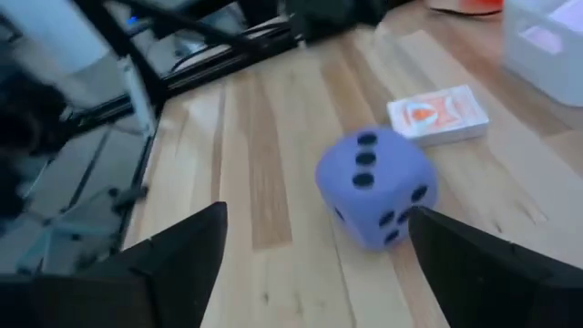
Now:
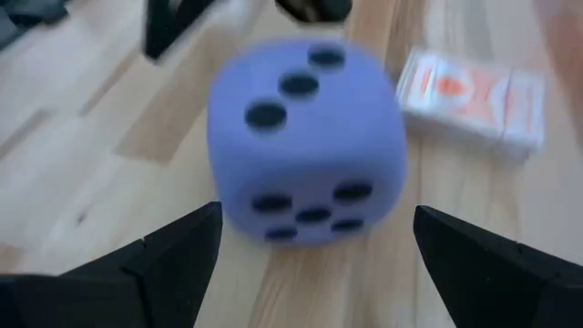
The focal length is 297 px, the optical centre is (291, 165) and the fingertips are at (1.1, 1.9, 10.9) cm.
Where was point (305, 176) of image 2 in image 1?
[397, 197]
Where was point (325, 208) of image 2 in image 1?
[409, 208]
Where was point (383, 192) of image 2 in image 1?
[431, 186]
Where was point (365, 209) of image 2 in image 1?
[426, 199]
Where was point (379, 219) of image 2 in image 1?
[435, 201]
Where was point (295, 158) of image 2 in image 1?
[389, 191]
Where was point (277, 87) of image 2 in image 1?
[357, 165]
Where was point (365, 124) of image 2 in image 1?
[410, 162]
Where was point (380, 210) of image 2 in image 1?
[435, 195]
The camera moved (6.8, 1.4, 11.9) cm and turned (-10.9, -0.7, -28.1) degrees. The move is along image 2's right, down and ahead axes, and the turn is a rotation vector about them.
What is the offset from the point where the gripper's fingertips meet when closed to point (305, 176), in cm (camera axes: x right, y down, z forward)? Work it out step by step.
In image 1: (397, 197)
Lens distortion: small
Without the rotation = (397, 197) rotated by (10.9, 0.7, 28.1) degrees = (385, 189)
Disparity in x = 385 − 305 = 80 px
Pixels from centre = 385 − 291 = 94 px
Depth = (focal length × move right − pixels from centre × move ahead) ÷ disparity = (297 × 6.8 − 94 × 11.9) ÷ 80 = (2019.6 − 1118.6) ÷ 80 = 901 ÷ 80 = 11.3 cm
Right of the camera = (x − centre x) × depth ÷ focal length = (305 − 291) × 11.3 ÷ 297 = 0.5 cm
Down from the camera = (y − centre y) × depth ÷ focal length = (176 − 165) × 11.3 ÷ 297 = 0.4 cm
From the fingertips = (right, down, depth) − fingertips = (0.5, 0.4, 11.3) − (1.1, 1.9, 10.9) = (-0.6, -1.5, 0.4) cm
Between the fingers? maybe
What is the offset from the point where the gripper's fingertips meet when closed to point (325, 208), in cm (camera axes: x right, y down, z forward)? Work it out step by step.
In image 1: (409, 208)
Lens distortion: small
Without the rotation = (409, 208) rotated by (10.9, 0.7, 28.1) degrees = (390, 204)
Disparity in x = 390 − 325 = 65 px
Pixels from centre = 390 − 291 = 99 px
Depth = (focal length × move right − pixels from centre × move ahead) ÷ disparity = (297 × 6.8 − 99 × 11.9) ÷ 65 = (2019.6 − 1178.1) ÷ 65 = 841.5 ÷ 65 = 12.9 cm
Right of the camera = (x − centre x) × depth ÷ focal length = (325 − 291) × 12.9 ÷ 297 = 1.5 cm
Down from the camera = (y − centre y) × depth ÷ focal length = (208 − 165) × 12.9 ÷ 297 = 1.9 cm
From the fingertips = (right, down, depth) − fingertips = (1.5, 1.9, 12.9) − (1.1, 1.9, 10.9) = (0.4, 0.0, 2.0) cm
Between the fingers? no
